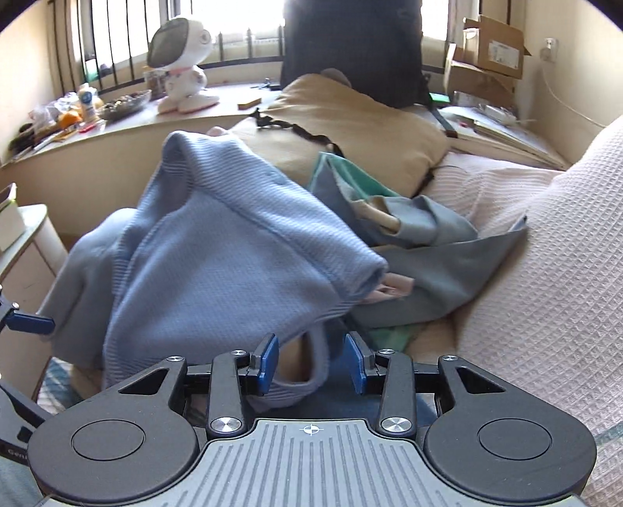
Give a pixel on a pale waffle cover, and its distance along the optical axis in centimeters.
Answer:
(545, 273), 22.9 centimeters

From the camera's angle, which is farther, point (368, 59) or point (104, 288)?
point (368, 59)

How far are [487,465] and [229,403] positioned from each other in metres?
0.061

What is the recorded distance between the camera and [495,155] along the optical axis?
532 mm

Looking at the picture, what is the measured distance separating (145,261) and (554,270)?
38.2 centimetres

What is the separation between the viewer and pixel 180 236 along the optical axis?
215 millimetres

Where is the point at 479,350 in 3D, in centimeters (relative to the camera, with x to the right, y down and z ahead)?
(17.2, 8.3, 26.2)

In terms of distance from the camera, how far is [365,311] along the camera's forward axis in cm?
31.3

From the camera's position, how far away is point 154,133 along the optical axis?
64.3 centimetres

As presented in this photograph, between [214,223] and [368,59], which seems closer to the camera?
[214,223]

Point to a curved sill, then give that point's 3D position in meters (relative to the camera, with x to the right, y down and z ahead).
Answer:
(117,129), at (-0.585, -0.418, 0.640)

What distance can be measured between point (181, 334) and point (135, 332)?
0.046 metres

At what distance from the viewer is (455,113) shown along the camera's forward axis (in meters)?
0.621

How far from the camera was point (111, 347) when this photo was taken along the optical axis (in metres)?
0.192

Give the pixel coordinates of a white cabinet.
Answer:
[23, 242]

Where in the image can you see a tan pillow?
(351,129)

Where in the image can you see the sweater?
[218,273]

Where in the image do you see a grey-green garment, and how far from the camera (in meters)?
(421,234), 0.319 meters

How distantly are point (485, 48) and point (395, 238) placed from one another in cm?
83.1

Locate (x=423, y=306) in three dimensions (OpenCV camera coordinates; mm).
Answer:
(123, 40, 314)

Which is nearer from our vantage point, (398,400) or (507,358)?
(398,400)

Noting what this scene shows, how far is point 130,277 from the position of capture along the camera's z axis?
0.704 feet

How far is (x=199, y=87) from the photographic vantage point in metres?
0.628
